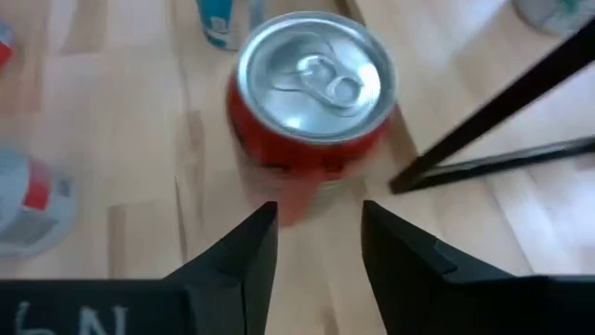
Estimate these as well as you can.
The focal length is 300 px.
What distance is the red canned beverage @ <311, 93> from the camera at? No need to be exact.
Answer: About 0.10 m
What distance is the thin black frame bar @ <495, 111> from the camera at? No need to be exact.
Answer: About 0.12 m
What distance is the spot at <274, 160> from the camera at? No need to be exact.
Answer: About 0.10 m
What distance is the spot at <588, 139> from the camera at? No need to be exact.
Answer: About 0.20 m
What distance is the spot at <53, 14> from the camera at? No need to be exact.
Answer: About 0.25 m
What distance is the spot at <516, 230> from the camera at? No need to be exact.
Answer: About 0.22 m
